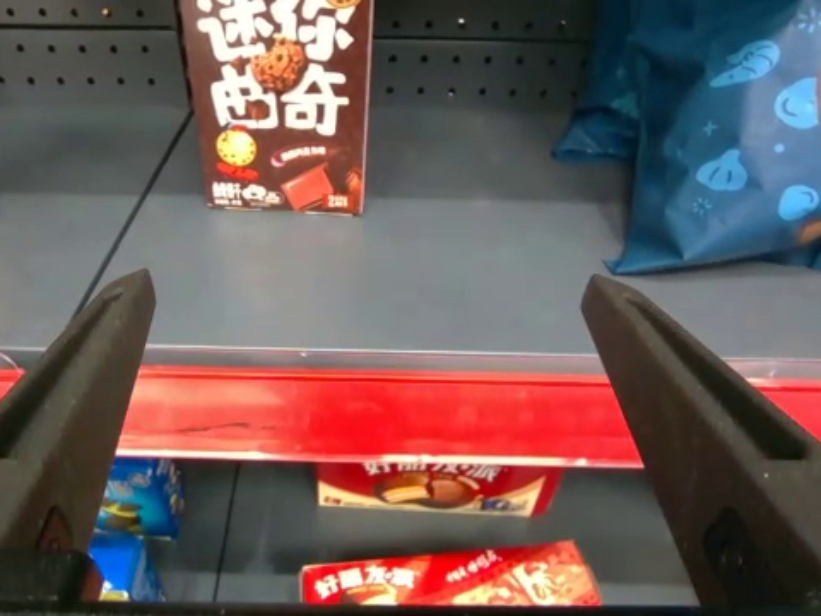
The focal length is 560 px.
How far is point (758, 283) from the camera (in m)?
0.28
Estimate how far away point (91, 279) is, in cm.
27.9
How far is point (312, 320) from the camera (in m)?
0.25
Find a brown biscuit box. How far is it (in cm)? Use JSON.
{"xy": [276, 50], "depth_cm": 27.8}
